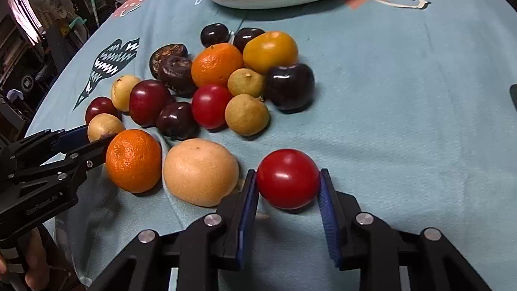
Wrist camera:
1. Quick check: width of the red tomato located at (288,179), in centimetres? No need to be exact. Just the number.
3
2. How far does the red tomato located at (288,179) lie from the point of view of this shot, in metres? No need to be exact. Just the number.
0.10
